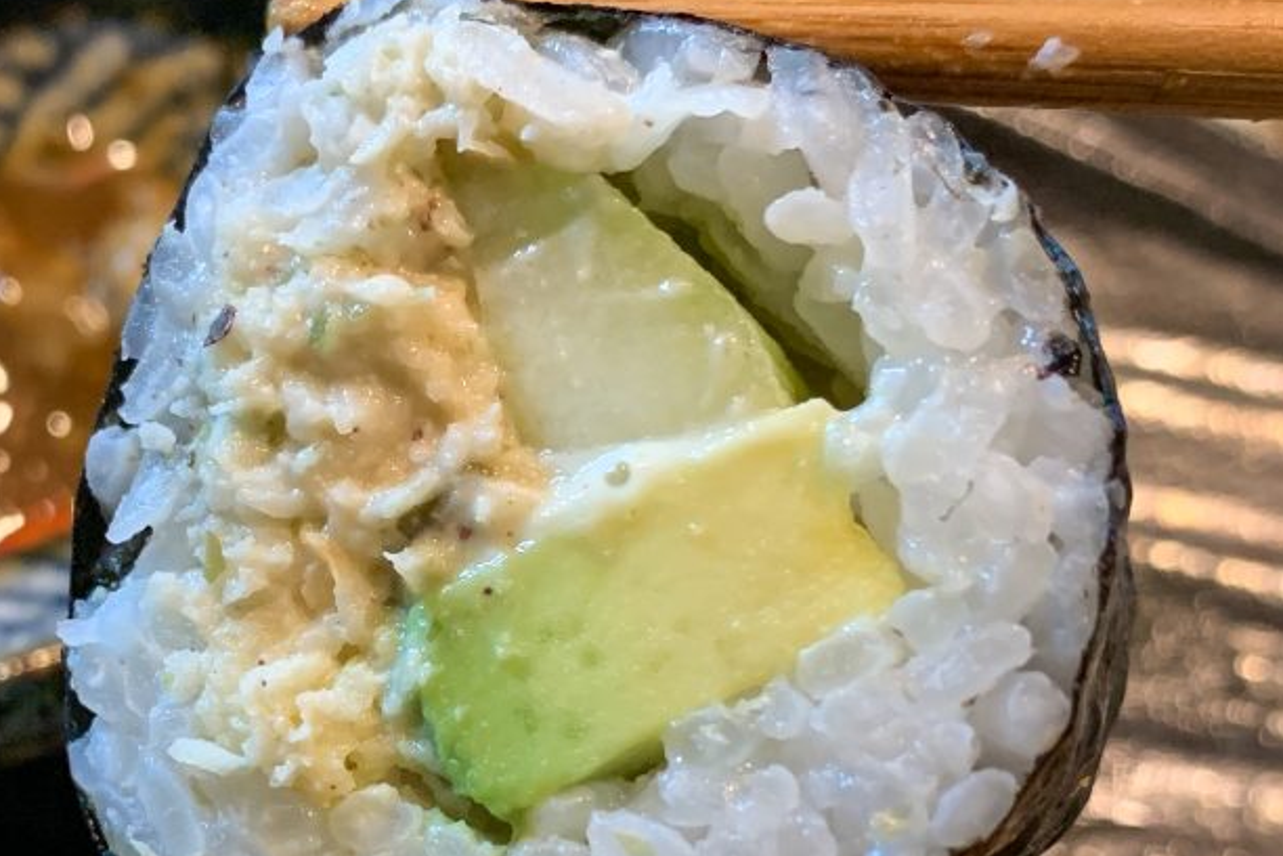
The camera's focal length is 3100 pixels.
### Guess how far the avocado slice located at column 640, row 609 is from the lens.
12.7 cm.

### Give the 3D distance separating the avocado slice located at column 640, row 609 and the sushi roll piece located at column 588, row 519.
0.4 cm.

### Set the gripper width for the avocado slice located at column 640, row 609: how wide is it?
1.1 cm.

